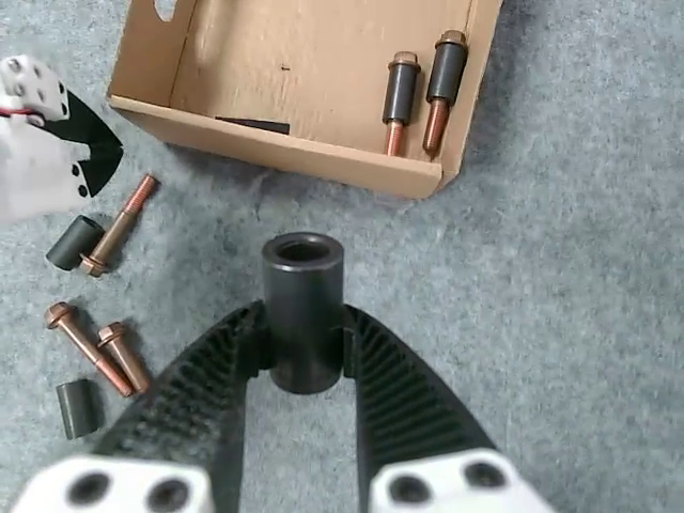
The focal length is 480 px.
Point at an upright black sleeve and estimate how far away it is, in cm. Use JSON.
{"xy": [302, 282], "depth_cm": 11.8}
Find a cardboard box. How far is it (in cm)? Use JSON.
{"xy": [213, 64], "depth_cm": 33.4}
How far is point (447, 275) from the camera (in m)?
0.308
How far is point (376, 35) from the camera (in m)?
0.325
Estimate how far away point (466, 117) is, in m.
0.259
